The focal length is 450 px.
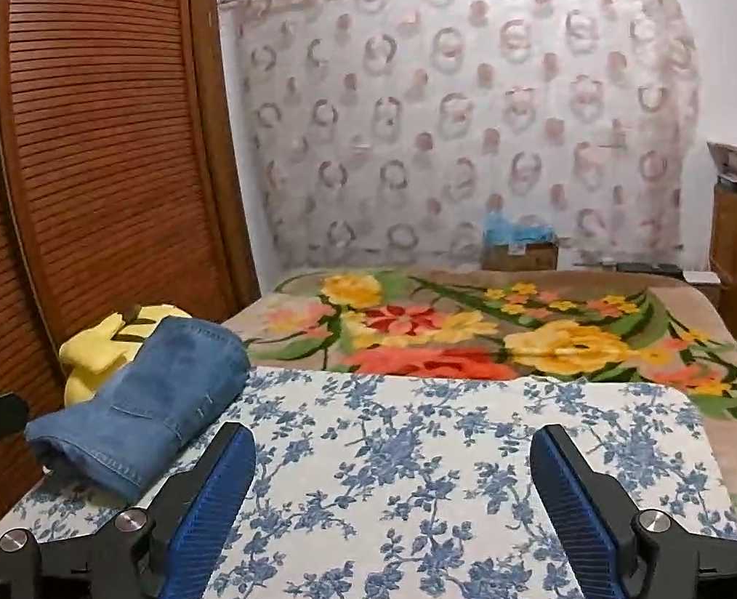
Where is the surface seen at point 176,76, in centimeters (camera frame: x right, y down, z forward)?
(-57.7, -66.8, 117.2)

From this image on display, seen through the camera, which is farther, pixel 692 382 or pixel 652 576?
pixel 692 382

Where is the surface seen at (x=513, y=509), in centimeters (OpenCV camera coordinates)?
(11.3, 16.5, 32.1)

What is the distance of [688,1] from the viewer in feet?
4.595

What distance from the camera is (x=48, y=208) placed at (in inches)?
31.60

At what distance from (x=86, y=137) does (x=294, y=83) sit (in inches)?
56.48

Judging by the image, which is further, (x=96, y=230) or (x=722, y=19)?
(x=722, y=19)

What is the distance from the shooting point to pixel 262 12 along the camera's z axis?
2001 mm

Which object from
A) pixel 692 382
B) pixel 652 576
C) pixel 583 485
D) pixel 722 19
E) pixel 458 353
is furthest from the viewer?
pixel 722 19

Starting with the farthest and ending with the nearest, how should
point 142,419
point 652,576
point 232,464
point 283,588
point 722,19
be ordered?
point 722,19 → point 142,419 → point 283,588 → point 232,464 → point 652,576

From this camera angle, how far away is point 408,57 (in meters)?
1.932

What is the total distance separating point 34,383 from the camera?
30.28 inches

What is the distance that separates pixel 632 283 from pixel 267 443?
1.375 m

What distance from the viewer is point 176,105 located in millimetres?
1193

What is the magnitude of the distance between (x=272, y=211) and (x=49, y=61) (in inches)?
66.51

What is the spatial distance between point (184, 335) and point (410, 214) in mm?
1803

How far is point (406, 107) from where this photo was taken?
6.655 ft

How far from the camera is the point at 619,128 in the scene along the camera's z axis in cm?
175.9

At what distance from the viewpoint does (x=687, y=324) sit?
106.1 centimetres

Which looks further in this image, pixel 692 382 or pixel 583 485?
pixel 692 382

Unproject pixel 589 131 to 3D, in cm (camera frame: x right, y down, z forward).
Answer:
(99.9, -77.6, 182.4)

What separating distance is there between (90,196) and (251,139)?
1482mm

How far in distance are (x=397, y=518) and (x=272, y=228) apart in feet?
7.396
